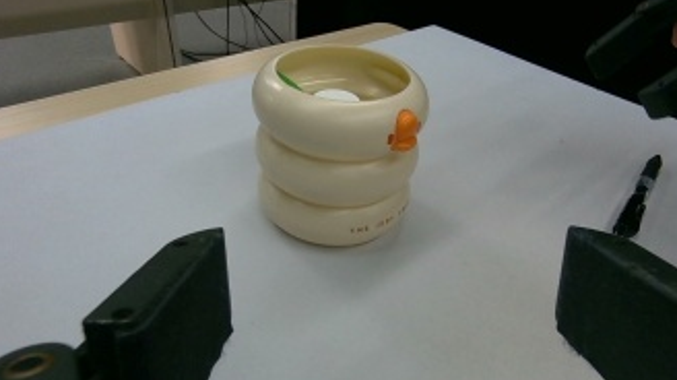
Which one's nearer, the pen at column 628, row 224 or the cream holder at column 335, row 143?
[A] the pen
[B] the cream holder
B
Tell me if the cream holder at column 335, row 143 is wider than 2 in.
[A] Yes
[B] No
A
